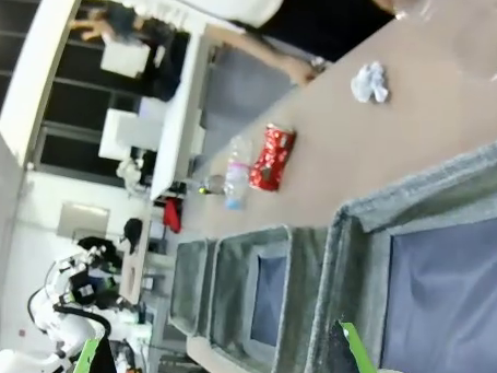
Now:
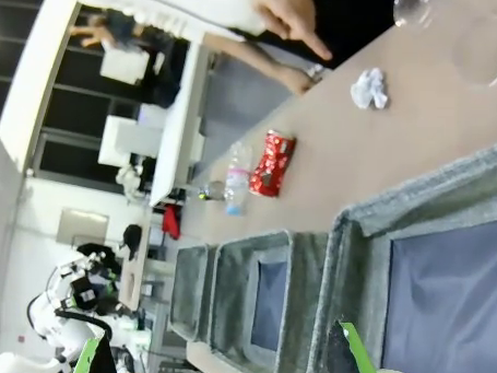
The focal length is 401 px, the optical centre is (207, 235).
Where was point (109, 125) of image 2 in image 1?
[110, 118]
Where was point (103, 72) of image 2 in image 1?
[103, 66]
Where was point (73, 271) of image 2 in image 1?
[72, 266]
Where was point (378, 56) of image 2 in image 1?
[379, 49]
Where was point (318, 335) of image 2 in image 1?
[317, 331]
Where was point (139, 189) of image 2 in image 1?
[139, 183]
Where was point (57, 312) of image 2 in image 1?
[55, 307]
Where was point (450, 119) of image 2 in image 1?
[451, 114]
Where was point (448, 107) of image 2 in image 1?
[449, 102]
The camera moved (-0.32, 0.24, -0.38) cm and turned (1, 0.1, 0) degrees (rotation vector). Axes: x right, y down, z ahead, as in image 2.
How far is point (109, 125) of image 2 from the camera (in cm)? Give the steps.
In image 1: (110, 118)
Lens distortion: too large to triangulate
Estimated depth ~ 469.8 cm
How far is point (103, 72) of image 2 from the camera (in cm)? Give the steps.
In image 1: (103, 66)
Lens distortion: too large to triangulate
Estimated depth ~ 511.3 cm
